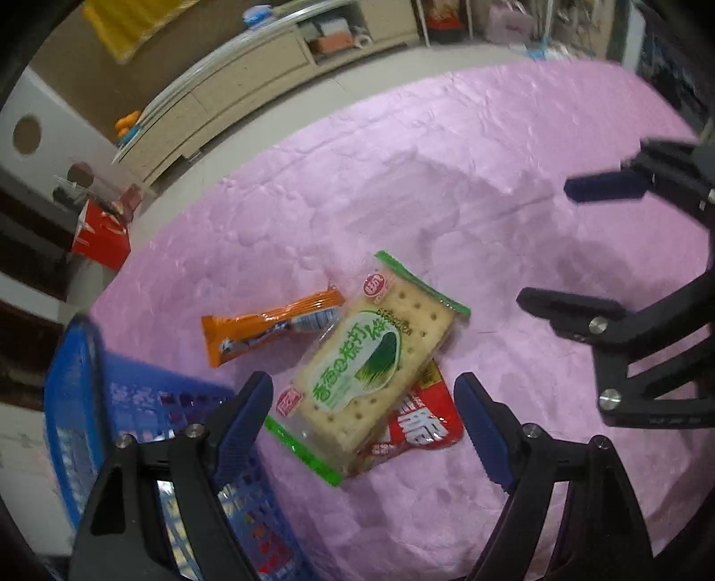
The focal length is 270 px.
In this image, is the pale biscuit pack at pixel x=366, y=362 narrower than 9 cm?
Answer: Yes.
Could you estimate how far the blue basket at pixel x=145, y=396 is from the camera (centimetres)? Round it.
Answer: It's roughly 10 cm from the lens.
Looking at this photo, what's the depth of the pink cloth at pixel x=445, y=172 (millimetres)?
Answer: Somewhere near 184 mm.
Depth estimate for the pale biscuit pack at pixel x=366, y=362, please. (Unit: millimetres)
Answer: Somewhere near 143 mm.
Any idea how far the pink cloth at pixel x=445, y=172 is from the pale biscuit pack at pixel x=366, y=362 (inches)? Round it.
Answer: The distance is about 6 in.
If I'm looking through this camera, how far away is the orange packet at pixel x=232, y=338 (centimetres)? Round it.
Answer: It's 16 cm away.
